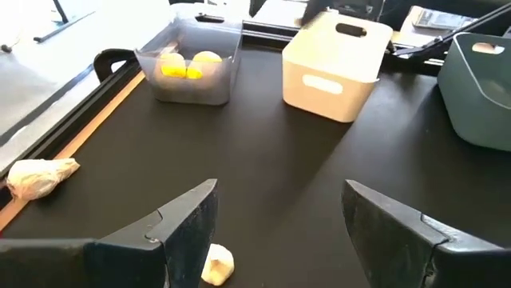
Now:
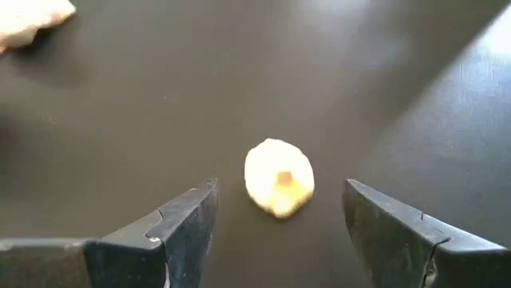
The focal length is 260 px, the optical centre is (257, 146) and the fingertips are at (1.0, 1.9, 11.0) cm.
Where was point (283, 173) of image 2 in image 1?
[214, 261]
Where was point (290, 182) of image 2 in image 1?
[219, 265]
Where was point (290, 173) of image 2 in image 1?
[217, 260]
